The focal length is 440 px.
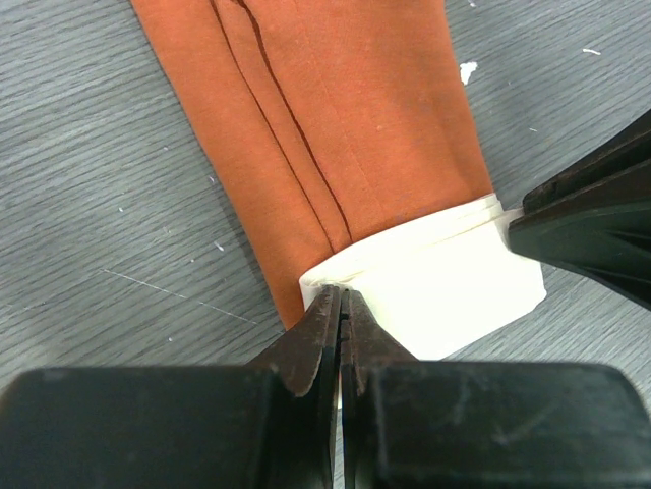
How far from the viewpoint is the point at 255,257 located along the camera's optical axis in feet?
0.49

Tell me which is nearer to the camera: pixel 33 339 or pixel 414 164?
pixel 33 339

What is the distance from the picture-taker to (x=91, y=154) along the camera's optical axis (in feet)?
0.45

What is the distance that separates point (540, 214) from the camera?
0.446ft

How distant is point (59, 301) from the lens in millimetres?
134

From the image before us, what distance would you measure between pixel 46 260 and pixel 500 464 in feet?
0.46

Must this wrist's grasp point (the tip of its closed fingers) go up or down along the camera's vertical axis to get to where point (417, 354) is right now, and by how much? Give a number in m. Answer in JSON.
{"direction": "down", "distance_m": 0.019}

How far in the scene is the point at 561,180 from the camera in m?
0.14

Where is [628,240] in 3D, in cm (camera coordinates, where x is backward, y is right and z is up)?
(-11.5, 8.3, 0.1)

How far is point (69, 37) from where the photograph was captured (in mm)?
135

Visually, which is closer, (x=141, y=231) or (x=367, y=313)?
(x=367, y=313)

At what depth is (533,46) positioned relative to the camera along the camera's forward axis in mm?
179

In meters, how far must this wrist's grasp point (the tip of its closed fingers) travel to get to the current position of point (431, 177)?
0.06

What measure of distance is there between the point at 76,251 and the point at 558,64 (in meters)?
0.20

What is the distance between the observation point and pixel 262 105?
14.3cm

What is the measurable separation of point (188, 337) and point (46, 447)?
0.12m

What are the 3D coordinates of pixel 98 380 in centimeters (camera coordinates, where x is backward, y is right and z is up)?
(-3.5, -1.8, -1.1)

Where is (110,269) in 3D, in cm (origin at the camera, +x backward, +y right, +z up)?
(-13.7, -6.6, -0.8)

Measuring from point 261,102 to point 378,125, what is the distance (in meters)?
0.04

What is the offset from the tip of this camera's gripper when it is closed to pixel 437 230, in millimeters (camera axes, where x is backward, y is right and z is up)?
(0, 34, 24)

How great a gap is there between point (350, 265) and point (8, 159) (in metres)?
0.11

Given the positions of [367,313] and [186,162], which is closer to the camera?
[367,313]

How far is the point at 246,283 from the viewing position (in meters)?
0.15

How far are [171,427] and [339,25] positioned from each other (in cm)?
14.4

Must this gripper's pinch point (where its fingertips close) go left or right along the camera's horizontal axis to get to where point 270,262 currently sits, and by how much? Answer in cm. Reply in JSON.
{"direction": "left", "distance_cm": 2.2}
